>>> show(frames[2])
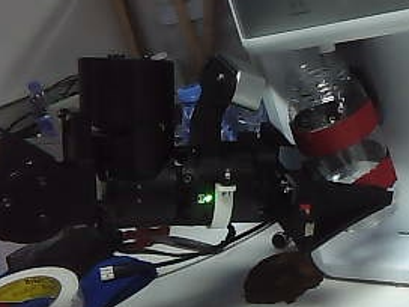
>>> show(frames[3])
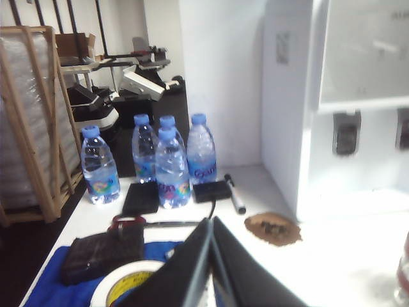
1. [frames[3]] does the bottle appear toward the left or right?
left
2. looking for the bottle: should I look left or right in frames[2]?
right
